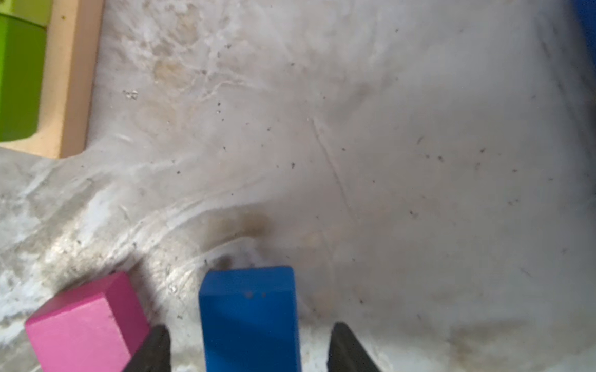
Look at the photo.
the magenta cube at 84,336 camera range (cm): 10.5
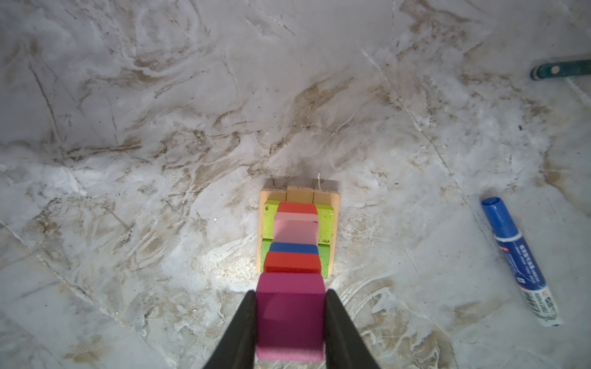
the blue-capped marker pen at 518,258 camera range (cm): 18.7
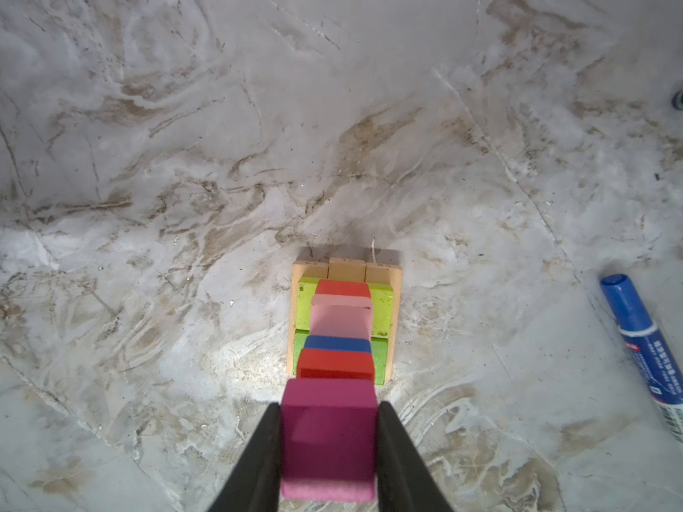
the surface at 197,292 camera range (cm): 21.2
